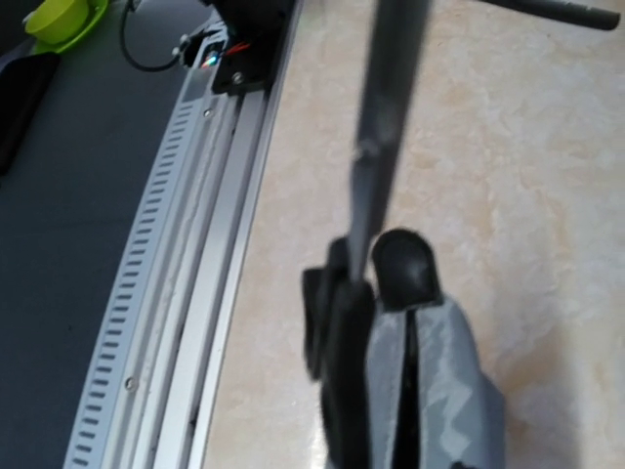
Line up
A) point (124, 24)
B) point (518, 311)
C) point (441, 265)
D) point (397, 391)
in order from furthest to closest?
point (124, 24)
point (441, 265)
point (518, 311)
point (397, 391)

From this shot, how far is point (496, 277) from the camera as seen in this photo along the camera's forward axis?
0.31 metres

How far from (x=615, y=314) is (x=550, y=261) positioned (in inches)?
2.10

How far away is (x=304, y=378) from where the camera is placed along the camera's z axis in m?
0.33

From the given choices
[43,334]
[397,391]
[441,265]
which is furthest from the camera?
[43,334]

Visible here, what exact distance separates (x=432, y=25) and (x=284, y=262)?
274mm

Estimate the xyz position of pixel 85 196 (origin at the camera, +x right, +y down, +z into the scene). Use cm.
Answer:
(-24.0, -4.1, 51.1)

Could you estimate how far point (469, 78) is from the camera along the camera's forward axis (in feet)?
1.33

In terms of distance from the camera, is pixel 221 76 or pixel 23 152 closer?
pixel 221 76

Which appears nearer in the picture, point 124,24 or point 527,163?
point 527,163

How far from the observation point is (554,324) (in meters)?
0.28

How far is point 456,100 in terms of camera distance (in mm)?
398

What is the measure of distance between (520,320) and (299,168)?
219 millimetres

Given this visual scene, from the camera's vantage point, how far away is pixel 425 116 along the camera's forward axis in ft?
1.32

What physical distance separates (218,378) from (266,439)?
6.0 centimetres

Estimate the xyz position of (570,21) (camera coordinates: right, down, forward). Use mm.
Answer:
(236, -191, 396)

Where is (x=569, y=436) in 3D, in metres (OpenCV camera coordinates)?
(0.147, 0.113, 0.250)

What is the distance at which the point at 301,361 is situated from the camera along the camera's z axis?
334mm

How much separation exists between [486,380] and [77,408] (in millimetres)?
317

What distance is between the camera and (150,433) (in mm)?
345

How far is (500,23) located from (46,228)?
510 millimetres

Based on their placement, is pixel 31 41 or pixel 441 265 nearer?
pixel 441 265

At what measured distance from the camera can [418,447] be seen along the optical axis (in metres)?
0.20
